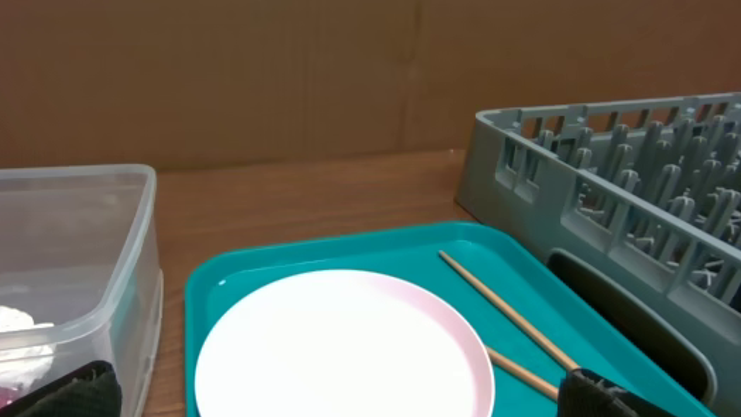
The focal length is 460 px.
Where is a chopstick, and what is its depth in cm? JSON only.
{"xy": [529, 330], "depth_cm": 34.7}
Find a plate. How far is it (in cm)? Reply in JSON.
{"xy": [345, 373], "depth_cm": 30.5}
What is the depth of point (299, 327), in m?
0.338
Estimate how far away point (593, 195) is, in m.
0.392
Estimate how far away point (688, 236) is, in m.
0.304
